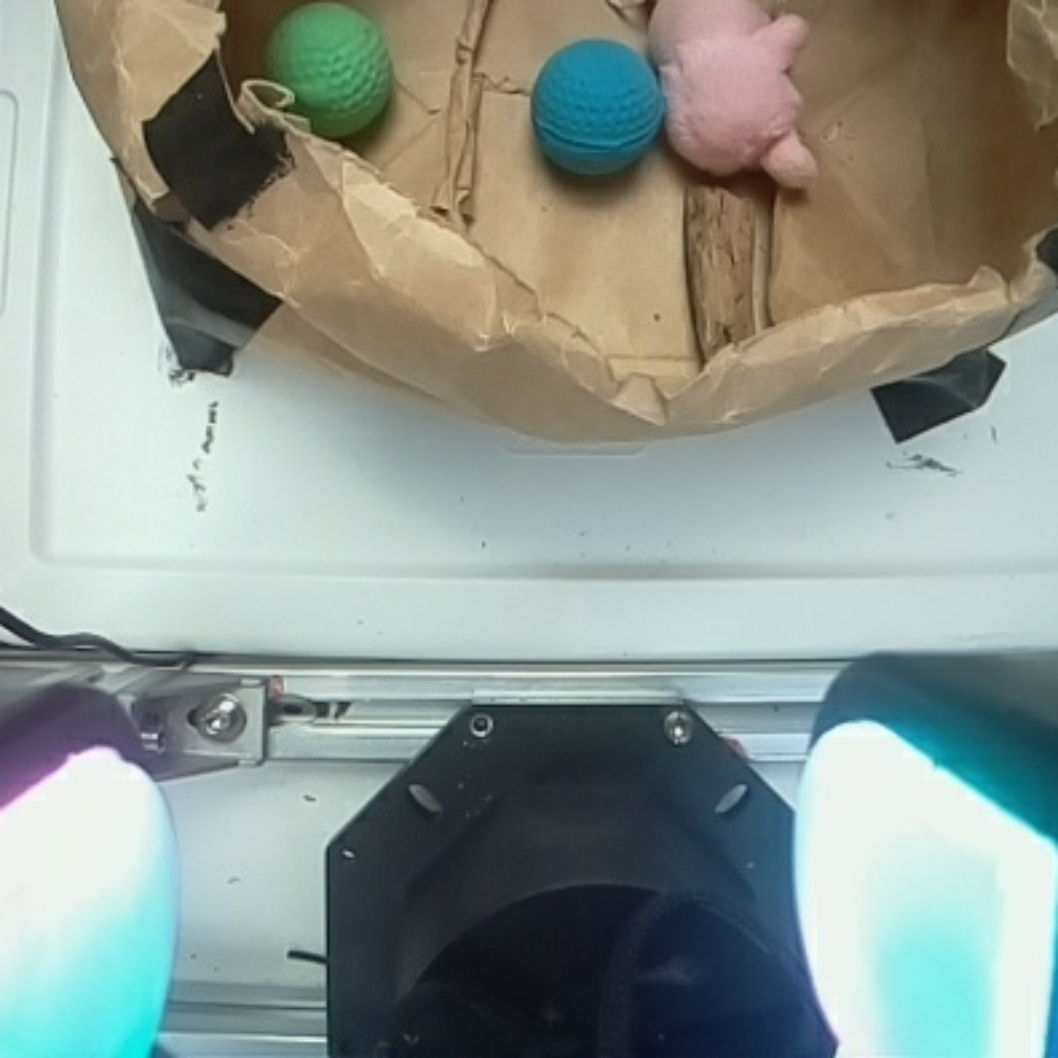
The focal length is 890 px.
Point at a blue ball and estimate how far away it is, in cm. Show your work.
Position in the image: (601, 111)
Opposite edges: (598, 38), (598, 178)
Size in the image = 178 − 38 = 140 px
Physical size ≈ 4.2 cm
Depth = focal length × physical size ÷ size in the image = 890 × 4.2 ÷ 140 = 26.7 cm
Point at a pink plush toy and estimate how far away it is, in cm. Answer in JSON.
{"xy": [721, 70], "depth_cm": 26.2}
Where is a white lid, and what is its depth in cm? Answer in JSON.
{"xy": [579, 510], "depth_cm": 28.3}
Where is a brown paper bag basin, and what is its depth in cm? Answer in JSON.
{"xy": [523, 349], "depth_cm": 16.8}
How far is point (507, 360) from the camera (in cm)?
17.3
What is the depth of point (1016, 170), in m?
0.269
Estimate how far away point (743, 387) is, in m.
0.173
